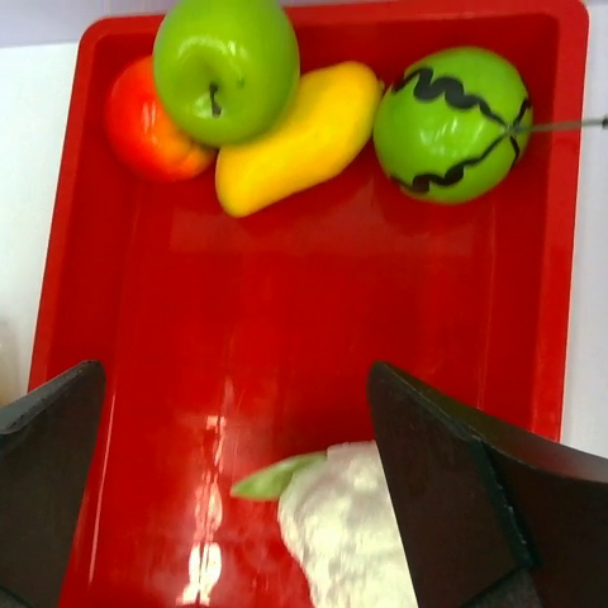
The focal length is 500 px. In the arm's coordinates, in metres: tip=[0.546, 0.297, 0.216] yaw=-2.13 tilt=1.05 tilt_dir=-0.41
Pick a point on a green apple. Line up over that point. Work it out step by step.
Green apple: pixel (224, 63)
Spot straight below the gripper: (312, 380)
Gap right in the image ~ -0.021 m
Gap up in the image ~ 0.150 m
Image right, in the arm's axes = (cos(yaw), sin(yaw)) = (cos(-2.13), sin(-2.13)) = (-0.531, -0.848)
Image up, in the arm's axes = (-sin(yaw), cos(yaw)) = (0.848, -0.531)
Move = gap right * image right + gap up * image up = -0.021 * (-0.531, -0.848) + 0.150 * (0.848, -0.531) = (0.138, -0.062) m
New position = tip + move = (0.546, 0.297) + (0.138, -0.062) = (0.684, 0.235) m
Length of the move = sqrt(0.138**2 + (-0.062)**2) = 0.151 m
Already lined up (within 0.02 m)? 0.151 >= 0.02, so no
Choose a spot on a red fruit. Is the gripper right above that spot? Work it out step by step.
Red fruit: pixel (146, 120)
Spot straight below the gripper: (312, 380)
Gap right in the image ~ -0.086 m
Gap up in the image ~ 0.158 m
Image right, in the arm's axes = (cos(yaw), sin(yaw)) = (cos(-2.13), sin(-2.13)) = (-0.531, -0.848)
Image up, in the arm's axes = (-sin(yaw), cos(yaw)) = (0.848, -0.531)
Move = gap right * image right + gap up * image up = -0.086 * (-0.531, -0.848) + 0.158 * (0.848, -0.531) = (0.180, -0.011) m
New position = tip + move = (0.546, 0.297) + (0.180, -0.011) = (0.726, 0.286) m
Length of the move = sqrt(0.180**2 + (-0.011)**2) = 0.180 m
Lined up (within 0.02 m)? 0.180 >= 0.02, so no
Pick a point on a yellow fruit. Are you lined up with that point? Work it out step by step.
Yellow fruit: pixel (298, 136)
Spot straight below the gripper: (312, 380)
Gap right in the image ~ 0.005 m (as if seen from straight overhead; perspective puts the point's pixel left of the landing spot)
Gap up in the image ~ 0.141 m
Image right, in the arm's axes = (cos(yaw), sin(yaw)) = (cos(-2.13), sin(-2.13)) = (-0.531, -0.848)
Image up, in the arm's axes = (-sin(yaw), cos(yaw)) = (0.848, -0.531)
Move = gap right * image right + gap up * image up = 0.005 * (-0.531, -0.848) + 0.141 * (0.848, -0.531) = (0.117, -0.079) m
New position = tip + move = (0.546, 0.297) + (0.117, -0.079) = (0.663, 0.218) m
Length of the move = sqrt(0.117**2 + (-0.079)**2) = 0.141 m
Lined up (within 0.02 m)? 0.141 >= 0.02, so no
